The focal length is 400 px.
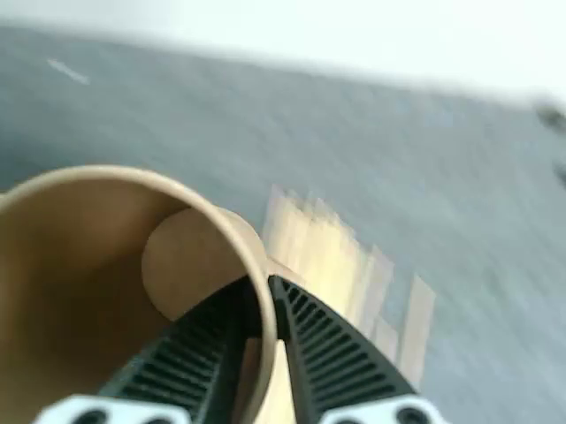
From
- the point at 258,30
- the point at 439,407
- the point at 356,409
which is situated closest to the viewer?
the point at 356,409

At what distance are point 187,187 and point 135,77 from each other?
139 mm

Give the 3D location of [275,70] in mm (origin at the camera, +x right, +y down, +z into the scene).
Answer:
(-19, -164, 459)

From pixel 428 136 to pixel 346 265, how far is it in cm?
19.3

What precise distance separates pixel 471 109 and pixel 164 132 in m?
0.363

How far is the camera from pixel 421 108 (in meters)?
0.478

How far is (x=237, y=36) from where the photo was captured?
0.435 metres

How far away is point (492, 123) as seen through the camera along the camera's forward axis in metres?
0.489

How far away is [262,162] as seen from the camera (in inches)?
16.19

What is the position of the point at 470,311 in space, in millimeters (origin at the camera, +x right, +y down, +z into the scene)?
(172, 95, 387)

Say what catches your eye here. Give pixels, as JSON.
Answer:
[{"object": "paper cup", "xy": [80, 266]}]

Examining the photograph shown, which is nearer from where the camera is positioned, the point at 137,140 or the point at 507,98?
the point at 137,140

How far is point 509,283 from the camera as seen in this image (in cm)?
40.6

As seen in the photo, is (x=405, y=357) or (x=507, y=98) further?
(x=507, y=98)

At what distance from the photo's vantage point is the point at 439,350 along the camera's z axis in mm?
368

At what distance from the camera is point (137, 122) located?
1.322ft

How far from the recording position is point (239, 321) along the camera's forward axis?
11.1 cm

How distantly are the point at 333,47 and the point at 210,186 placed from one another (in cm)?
21.1
